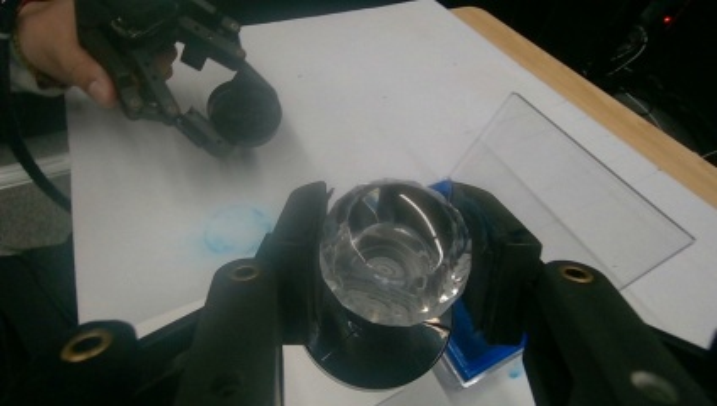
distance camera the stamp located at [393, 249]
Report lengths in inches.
3.5 inches.

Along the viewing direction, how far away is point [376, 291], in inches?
3.3 inches.

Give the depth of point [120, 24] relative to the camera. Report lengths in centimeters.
23.4 centimeters.

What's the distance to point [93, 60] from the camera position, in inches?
9.4 inches.

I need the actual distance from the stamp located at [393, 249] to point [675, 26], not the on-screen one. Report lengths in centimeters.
213.3 centimeters.

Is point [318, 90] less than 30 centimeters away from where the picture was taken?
No.

